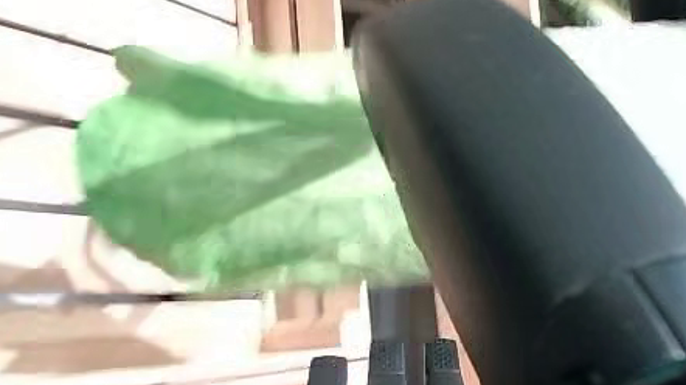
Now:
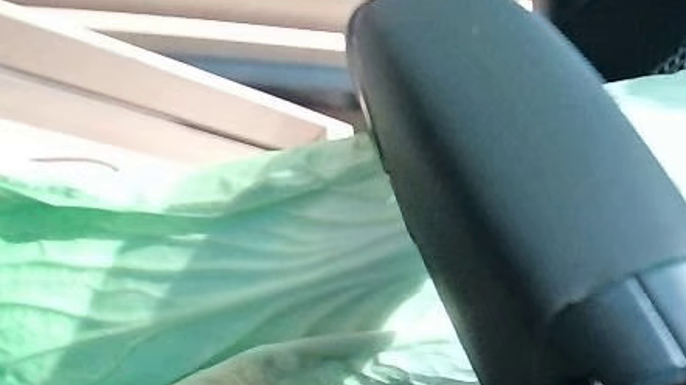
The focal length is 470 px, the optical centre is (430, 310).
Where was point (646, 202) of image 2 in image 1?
on the gripper
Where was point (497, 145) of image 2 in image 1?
moved
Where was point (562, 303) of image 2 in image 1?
moved
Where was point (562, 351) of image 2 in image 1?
on the gripper
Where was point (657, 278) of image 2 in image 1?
moved
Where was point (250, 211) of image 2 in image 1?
out of view
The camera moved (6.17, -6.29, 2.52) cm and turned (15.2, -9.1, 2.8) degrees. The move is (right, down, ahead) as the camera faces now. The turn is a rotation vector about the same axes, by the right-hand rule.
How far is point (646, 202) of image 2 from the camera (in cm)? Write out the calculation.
In image 1: it moves with the camera, so can't triangulate
Depth: about 5.8 cm
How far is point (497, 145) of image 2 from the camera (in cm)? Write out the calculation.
In image 1: it moved, so can't triangulate
Depth: about 6.4 cm
